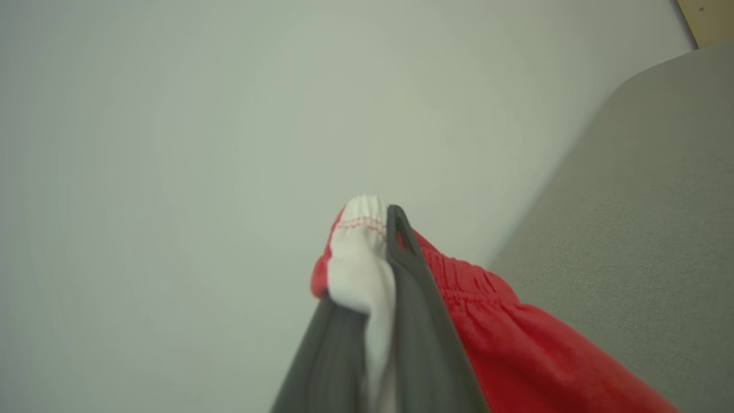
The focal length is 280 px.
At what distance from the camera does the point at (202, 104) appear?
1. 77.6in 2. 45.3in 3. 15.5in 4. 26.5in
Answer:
3. 15.5in
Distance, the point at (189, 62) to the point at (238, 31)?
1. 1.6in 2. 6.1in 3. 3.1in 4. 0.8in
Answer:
3. 3.1in
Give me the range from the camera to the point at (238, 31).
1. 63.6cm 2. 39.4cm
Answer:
2. 39.4cm
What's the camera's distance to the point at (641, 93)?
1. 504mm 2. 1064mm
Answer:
1. 504mm
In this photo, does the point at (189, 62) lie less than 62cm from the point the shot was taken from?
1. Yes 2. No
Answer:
1. Yes
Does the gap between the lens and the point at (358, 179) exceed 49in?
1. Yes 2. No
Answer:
2. No
